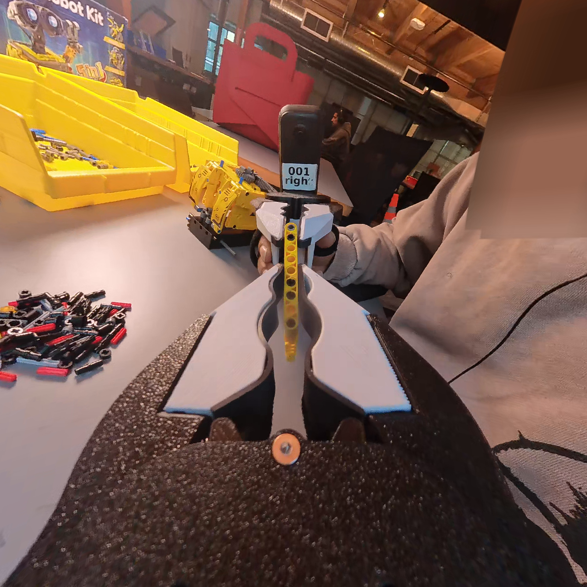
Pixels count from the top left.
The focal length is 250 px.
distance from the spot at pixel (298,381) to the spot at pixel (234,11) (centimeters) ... 630.0
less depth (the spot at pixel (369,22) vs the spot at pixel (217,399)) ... spot at pixel (217,399)
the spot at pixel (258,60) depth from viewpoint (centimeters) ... 83.8
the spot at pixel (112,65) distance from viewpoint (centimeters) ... 52.7
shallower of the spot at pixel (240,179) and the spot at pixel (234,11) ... spot at pixel (240,179)
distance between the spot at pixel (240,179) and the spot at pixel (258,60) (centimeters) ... 82.1
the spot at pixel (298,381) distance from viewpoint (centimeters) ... 24.3
